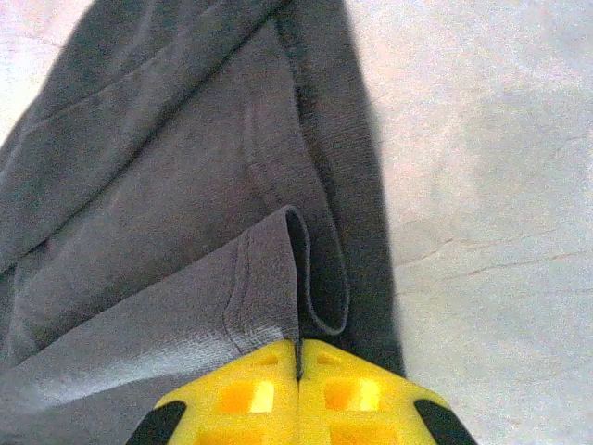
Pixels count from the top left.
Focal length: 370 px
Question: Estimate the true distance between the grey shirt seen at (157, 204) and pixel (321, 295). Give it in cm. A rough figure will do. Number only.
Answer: 8

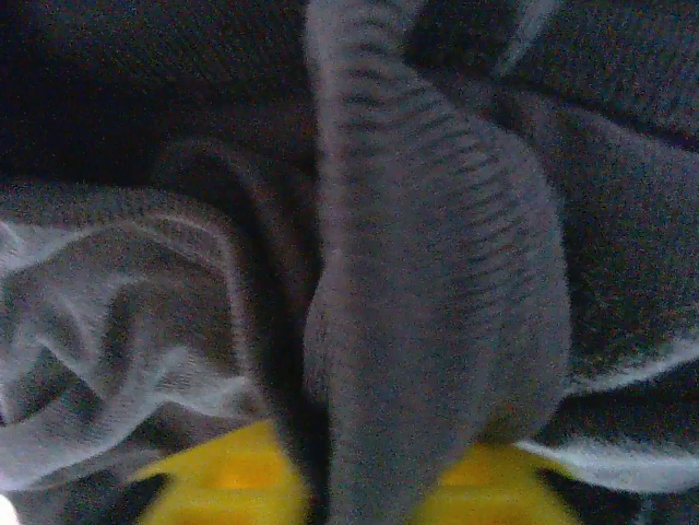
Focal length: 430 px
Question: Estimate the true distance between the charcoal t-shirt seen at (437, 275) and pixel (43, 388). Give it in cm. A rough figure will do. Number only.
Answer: 12

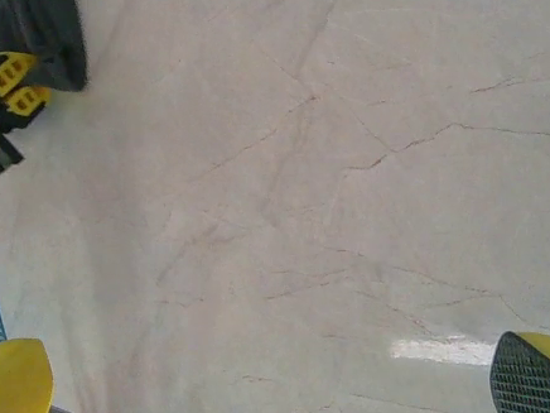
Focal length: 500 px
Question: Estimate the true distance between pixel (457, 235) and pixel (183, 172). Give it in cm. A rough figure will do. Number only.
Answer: 21

